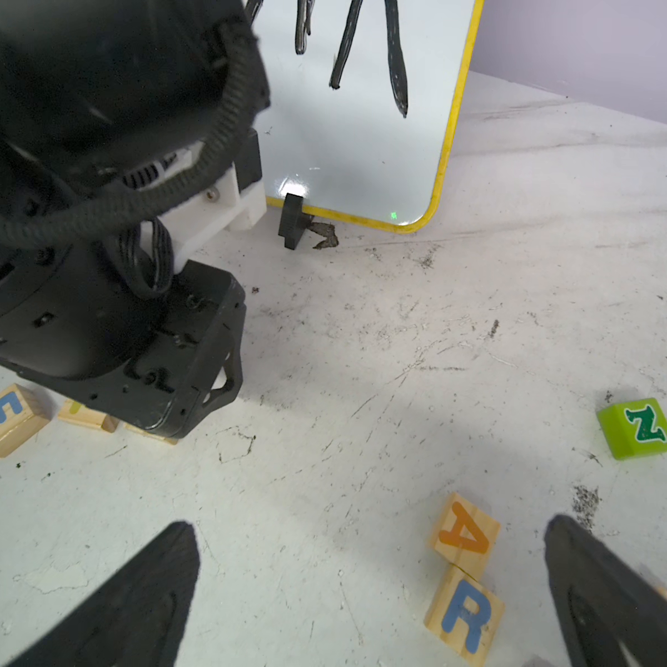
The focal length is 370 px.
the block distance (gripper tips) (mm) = 131
